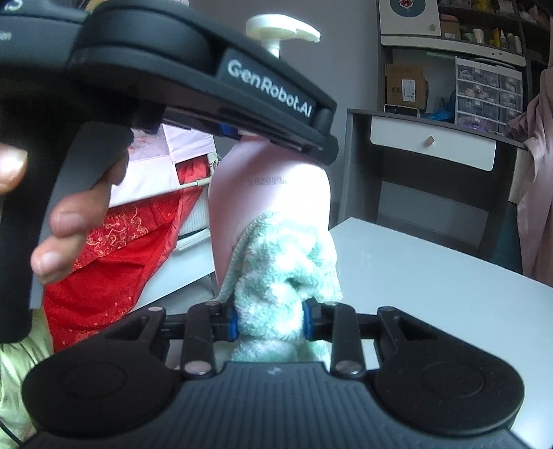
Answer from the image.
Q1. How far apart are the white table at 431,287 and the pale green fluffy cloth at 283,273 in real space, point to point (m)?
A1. 0.266 m.

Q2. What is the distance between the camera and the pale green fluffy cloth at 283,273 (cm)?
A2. 10.6 cm.

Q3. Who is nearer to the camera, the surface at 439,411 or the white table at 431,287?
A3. The surface at 439,411.

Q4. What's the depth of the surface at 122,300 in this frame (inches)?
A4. 22.9 in.

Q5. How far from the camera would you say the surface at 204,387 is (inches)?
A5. 2.0 in.

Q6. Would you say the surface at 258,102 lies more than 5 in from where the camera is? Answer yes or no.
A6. No.

